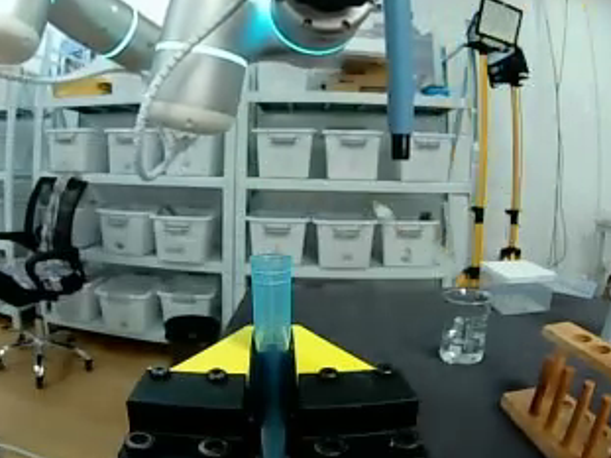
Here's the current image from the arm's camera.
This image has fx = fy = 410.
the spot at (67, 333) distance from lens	2.14 metres
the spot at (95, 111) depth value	2.30 metres
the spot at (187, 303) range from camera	2.06 metres
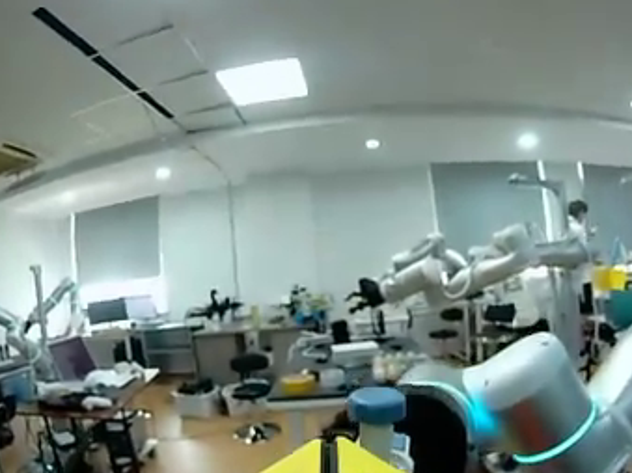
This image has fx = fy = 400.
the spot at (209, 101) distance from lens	3.00 metres
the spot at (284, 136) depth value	3.73 metres
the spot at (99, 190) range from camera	4.34 metres
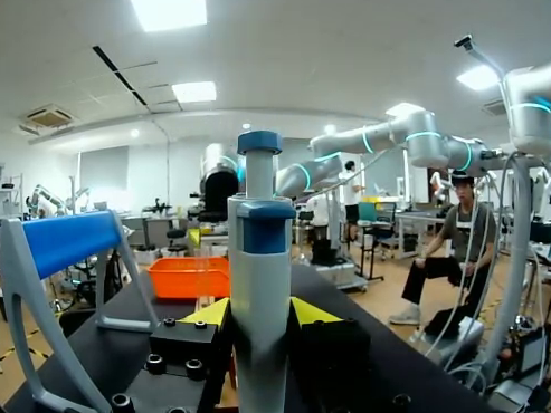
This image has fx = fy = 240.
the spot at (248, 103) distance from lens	3.75 metres
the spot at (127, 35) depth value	1.45 metres
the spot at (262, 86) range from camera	3.13 metres
